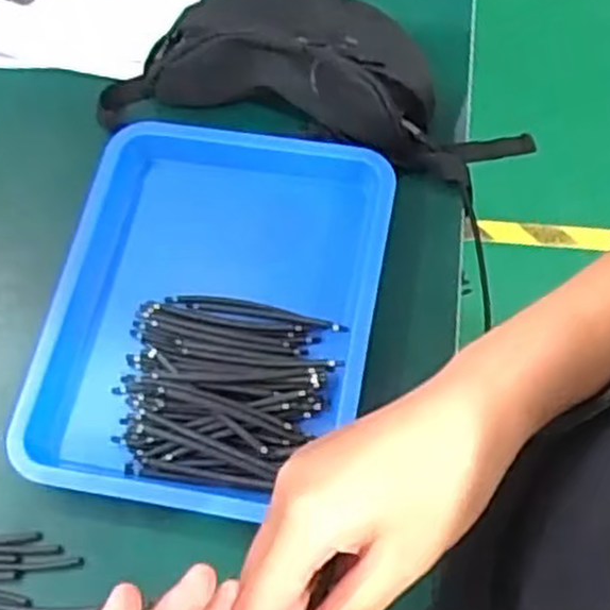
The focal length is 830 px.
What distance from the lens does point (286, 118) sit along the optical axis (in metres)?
0.786

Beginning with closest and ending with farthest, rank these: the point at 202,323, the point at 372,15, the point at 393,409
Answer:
1. the point at 393,409
2. the point at 202,323
3. the point at 372,15

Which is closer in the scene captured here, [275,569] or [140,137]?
[275,569]

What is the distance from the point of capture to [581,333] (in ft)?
1.134

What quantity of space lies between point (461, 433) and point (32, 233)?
57.5 cm

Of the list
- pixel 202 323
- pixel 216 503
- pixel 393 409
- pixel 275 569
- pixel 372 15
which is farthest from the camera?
pixel 372 15

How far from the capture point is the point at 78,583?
0.636m

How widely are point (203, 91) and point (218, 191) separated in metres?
0.095

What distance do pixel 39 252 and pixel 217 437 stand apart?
26.9 centimetres

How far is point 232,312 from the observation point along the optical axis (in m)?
0.706

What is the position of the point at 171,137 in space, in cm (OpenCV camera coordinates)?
(-12.3, -15.4, 76.5)

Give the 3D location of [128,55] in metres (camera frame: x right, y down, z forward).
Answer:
(-0.178, -0.251, 0.836)

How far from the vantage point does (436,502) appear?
0.322 meters

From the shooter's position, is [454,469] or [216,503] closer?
[454,469]

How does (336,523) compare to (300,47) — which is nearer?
(336,523)

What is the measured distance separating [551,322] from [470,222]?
44.8cm

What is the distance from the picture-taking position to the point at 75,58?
0.849m

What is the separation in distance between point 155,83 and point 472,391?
54.5cm

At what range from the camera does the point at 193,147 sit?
0.766m

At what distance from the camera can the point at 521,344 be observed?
34.8 centimetres

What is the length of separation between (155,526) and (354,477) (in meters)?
0.364

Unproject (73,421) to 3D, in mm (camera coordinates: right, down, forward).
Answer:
(-188, 94, 685)

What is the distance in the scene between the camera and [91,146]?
84.3 centimetres
